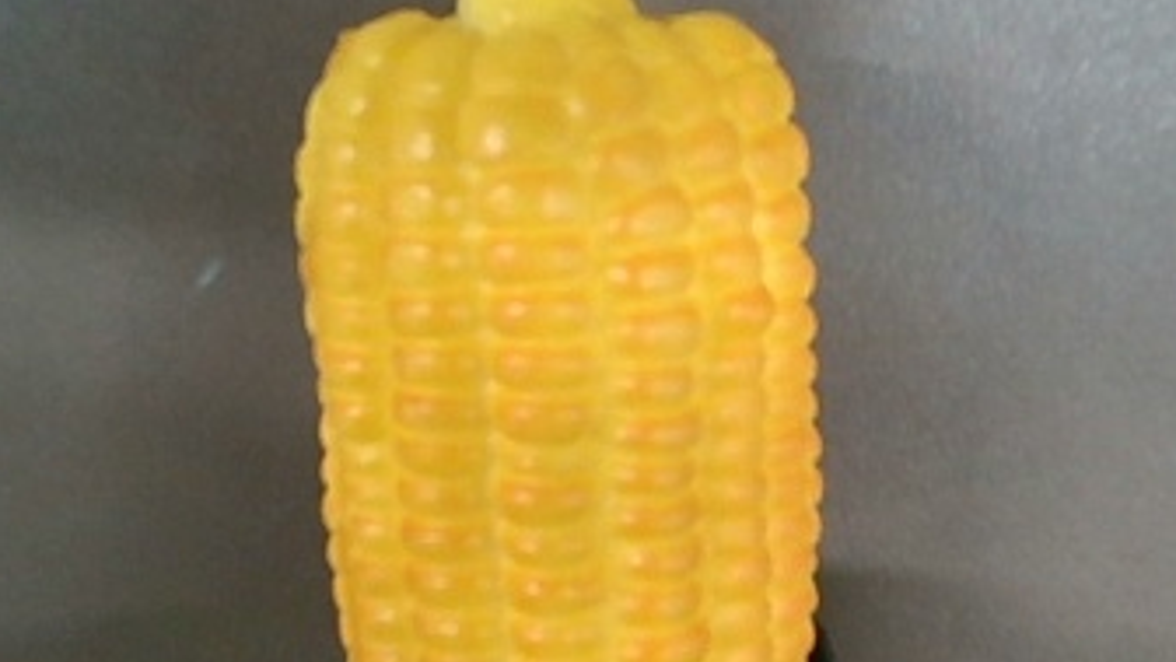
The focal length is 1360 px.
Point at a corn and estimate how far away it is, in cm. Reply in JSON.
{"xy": [554, 180], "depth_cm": 11.0}
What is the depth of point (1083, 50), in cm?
15.4
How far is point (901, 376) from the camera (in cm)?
15.9
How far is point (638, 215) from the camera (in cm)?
11.1
